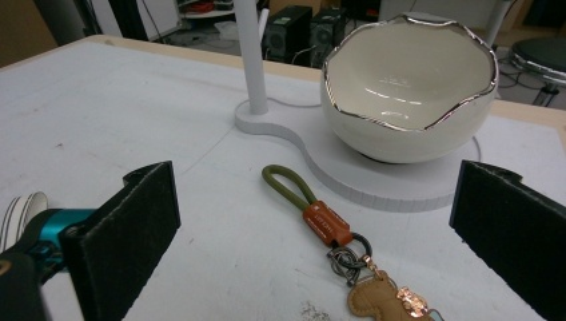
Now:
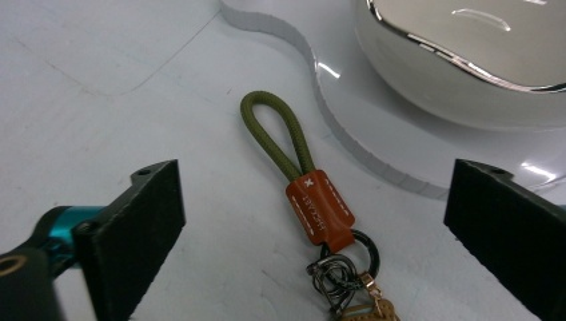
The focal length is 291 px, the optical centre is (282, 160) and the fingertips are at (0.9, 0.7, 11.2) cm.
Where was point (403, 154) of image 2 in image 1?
[370, 186]
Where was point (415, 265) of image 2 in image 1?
[394, 250]
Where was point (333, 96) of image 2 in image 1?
[321, 161]
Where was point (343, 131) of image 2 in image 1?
[331, 179]
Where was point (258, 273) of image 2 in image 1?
[292, 271]
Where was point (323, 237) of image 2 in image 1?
[333, 236]
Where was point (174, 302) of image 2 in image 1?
[236, 300]
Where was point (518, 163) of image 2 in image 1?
[440, 182]
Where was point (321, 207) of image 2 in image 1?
[327, 220]
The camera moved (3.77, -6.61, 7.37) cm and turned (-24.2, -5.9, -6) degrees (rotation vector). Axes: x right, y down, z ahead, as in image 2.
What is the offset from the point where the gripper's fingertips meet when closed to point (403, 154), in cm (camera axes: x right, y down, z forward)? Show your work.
Same point in image 1: (370, 186)
Lens distortion: small
Corrected for the turn = (370, 186) rotated by (24.2, 5.9, 6) degrees = (413, 70)
Shift in y = 70 - 154 = -84 px
Pixels from centre = 70 - 160 = -90 px
Depth = (focal length × move down - pixels from centre × move ahead) / shift = (291 × (-6.61) - (-90) × 7.37) / (-84) = (-1923.51 - (-663.3)) / (-84) = -1260.21 / (-84) = 15.0 cm
Right of the camera = (x - centre x) × depth / focal length = (403 - 282) × 15.0 / 291 = 6.2 cm
Down from the camera = (y - centre y) × depth / focal length = (154 - 160) × 15.0 / 291 = -0.3 cm
Offset = (right, down, depth) - fingertips = (6.2, -0.3, 15.0) - (0.9, 0.7, 11.2) = (5.3, -1.0, 3.8) cm
Would closing now pinch that exact spot? no
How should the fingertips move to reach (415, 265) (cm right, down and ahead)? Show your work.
Same point in image 1: (394, 250)
Lens distortion: small
Corrected for the turn = (394, 250) rotated by (24.2, 5.9, 6) degrees = (420, 138)
Shift in y = 138 - 265 = -127 px
Pixels from centre = 138 - 160 = -22 px
Depth = (focal length × move down - pixels from centre × move ahead) / shift = (291 × (-6.61) - (-22) × 7.37) / (-127) = (-1923.51 - (-162.14)) / (-127) = -1761.37 / (-127) = 13.9 cm
Right of the camera = (x - centre x) × depth / focal length = (415 - 282) × 13.9 / 291 = 6.4 cm
Down from the camera = (y - centre y) × depth / focal length = (265 - 160) × 13.9 / 291 = 5.0 cm
Offset = (right, down, depth) - fingertips = (6.4, 5.0, 13.9) - (0.9, 0.7, 11.2) = (5.5, 4.3, 2.7) cm
Would closing now pinch that exact spot? no
